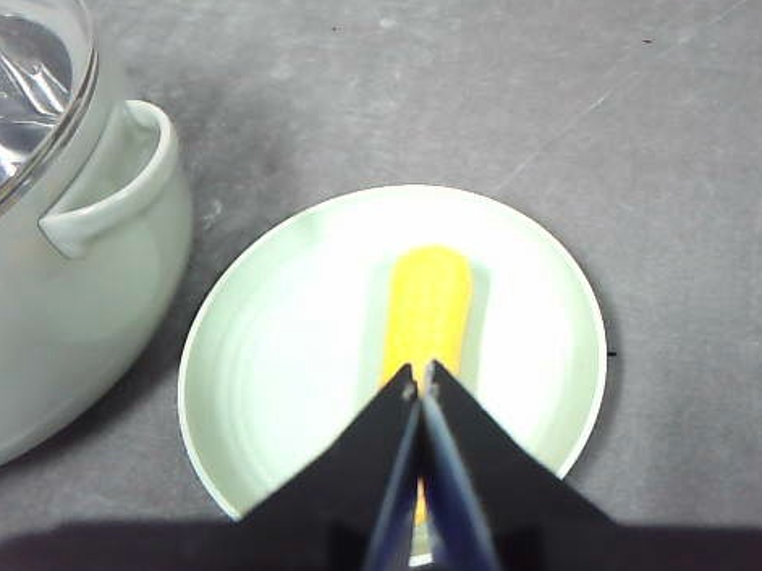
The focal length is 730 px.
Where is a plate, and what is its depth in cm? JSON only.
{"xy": [279, 338], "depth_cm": 37.7}
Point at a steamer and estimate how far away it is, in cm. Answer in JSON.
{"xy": [5, 309], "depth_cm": 28.1}
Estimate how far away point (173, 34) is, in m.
0.568
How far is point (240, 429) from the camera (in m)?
0.346
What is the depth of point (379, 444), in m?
0.097
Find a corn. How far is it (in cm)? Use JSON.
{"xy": [432, 300], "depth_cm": 34.0}
